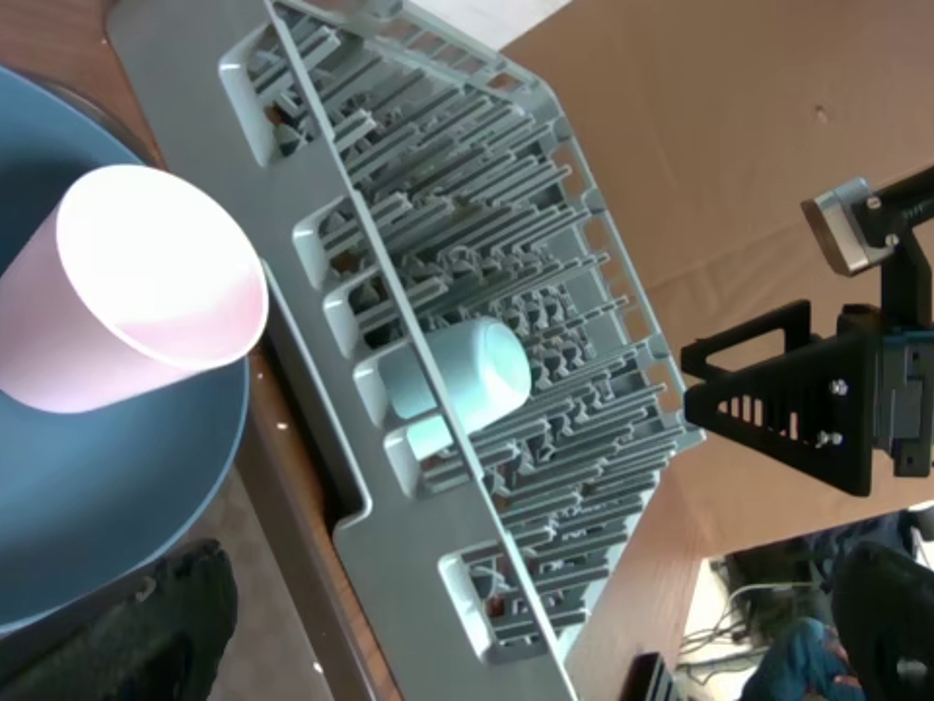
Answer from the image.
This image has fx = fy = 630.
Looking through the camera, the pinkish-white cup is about 23 centimetres away.
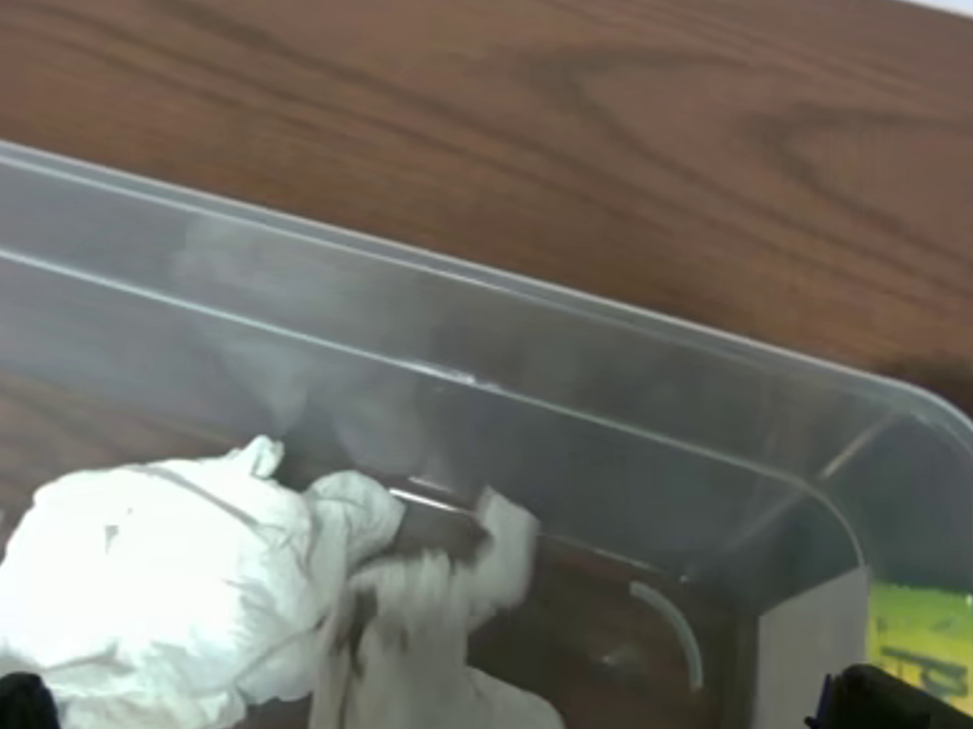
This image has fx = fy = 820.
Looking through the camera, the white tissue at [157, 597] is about 19 centimetres away.
